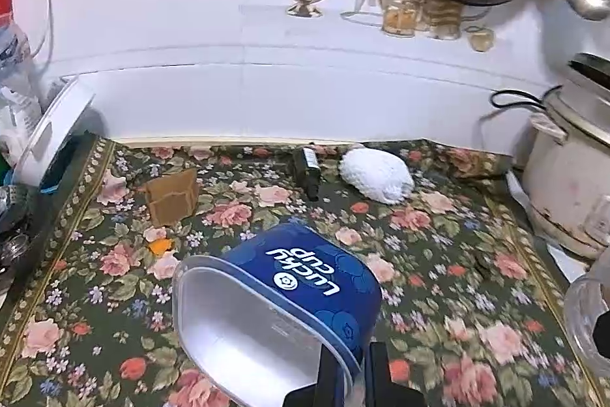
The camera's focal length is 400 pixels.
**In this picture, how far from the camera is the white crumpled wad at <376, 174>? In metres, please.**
0.570 m

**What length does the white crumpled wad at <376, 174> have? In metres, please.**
0.115 m

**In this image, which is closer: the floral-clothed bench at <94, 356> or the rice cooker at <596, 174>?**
The floral-clothed bench

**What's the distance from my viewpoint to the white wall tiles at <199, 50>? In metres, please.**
0.511 m

